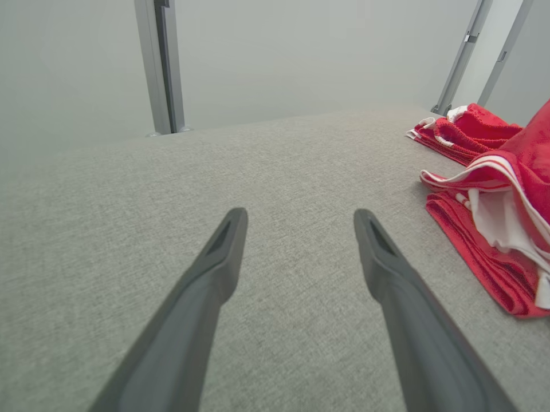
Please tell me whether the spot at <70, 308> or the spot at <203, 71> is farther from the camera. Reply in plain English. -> Comparing the spot at <70, 308> with the spot at <203, 71>, the object at greater depth is the spot at <203, 71>.
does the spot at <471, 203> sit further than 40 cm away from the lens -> no
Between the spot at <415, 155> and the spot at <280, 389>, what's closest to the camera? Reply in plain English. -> Of the spot at <415, 155> and the spot at <280, 389>, nearest the camera position is the spot at <280, 389>.
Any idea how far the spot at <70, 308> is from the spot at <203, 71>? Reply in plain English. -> distance from the spot at <70, 308> to the spot at <203, 71> is roughly 56.5 cm
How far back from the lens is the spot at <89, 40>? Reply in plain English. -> The depth of the spot at <89, 40> is 47.8 cm.
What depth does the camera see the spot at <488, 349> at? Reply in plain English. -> By my estimate, the spot at <488, 349> is 14.1 cm from the camera.
